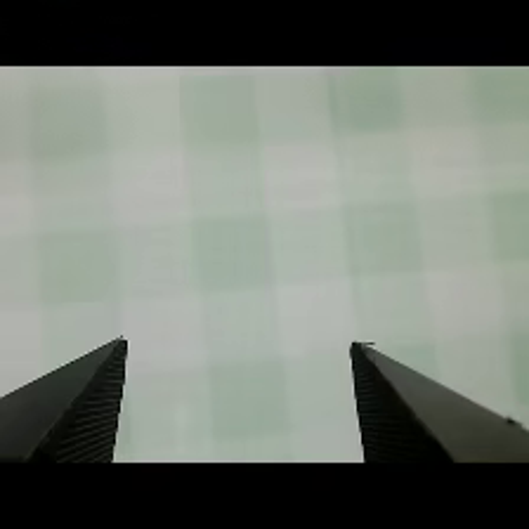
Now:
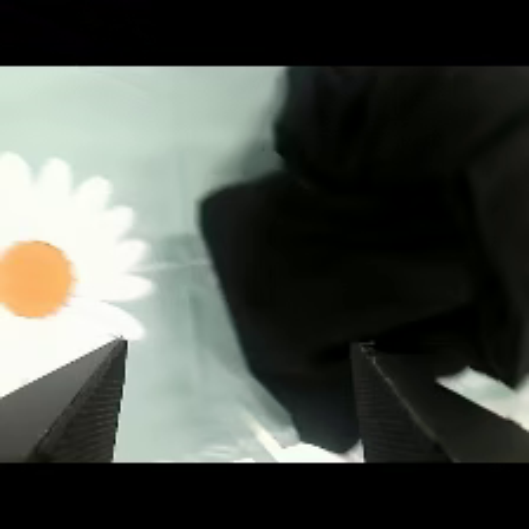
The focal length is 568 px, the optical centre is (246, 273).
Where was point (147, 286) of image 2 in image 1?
out of view
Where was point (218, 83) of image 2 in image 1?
out of view
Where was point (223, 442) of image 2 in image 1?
out of view
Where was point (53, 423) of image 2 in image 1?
on the gripper
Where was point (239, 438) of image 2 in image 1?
out of view
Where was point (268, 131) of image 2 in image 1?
out of view
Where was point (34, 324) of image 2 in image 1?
out of view
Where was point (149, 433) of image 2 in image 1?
out of view
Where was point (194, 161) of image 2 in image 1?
out of view
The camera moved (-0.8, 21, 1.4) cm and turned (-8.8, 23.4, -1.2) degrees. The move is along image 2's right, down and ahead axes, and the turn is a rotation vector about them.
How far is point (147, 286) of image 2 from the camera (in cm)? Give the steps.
Same point in image 1: out of view, so can't triangulate
Depth by eye ≈ 31.1 cm
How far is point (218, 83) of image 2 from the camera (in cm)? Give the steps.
Same point in image 1: out of view, so can't triangulate
Depth by eye ≈ 31.4 cm
